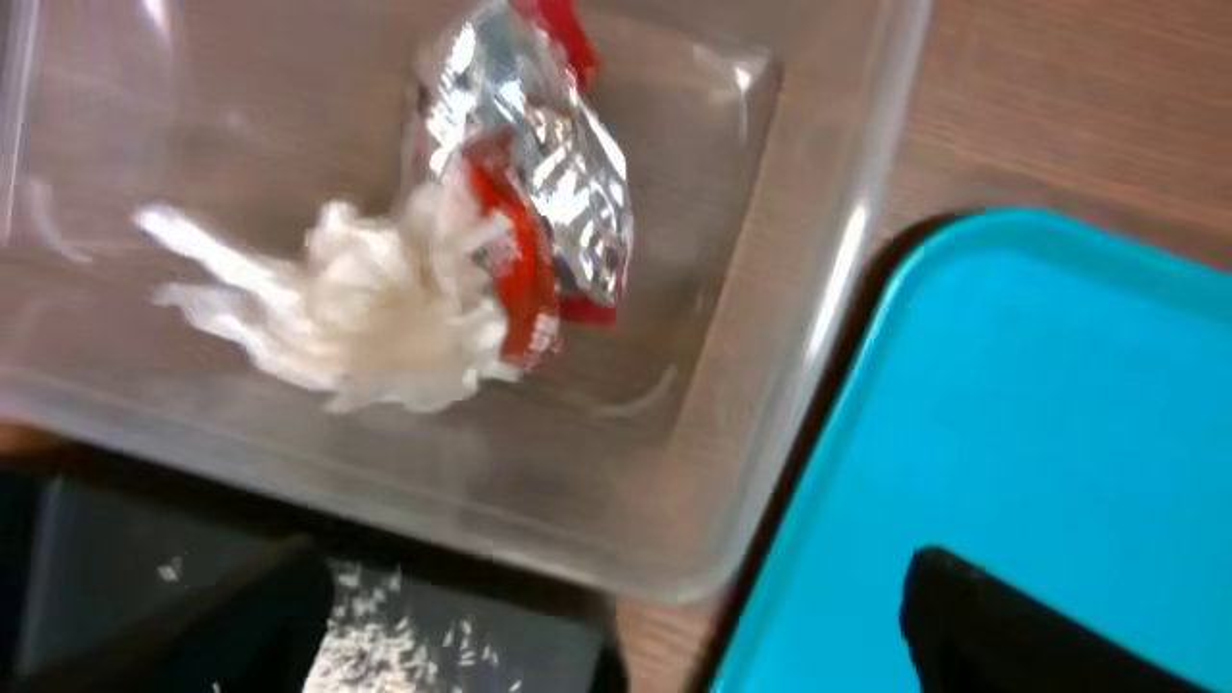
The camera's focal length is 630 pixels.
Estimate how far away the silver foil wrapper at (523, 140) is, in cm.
21.9
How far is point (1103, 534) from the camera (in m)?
0.25
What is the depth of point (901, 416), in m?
0.25
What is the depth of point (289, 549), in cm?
8.5
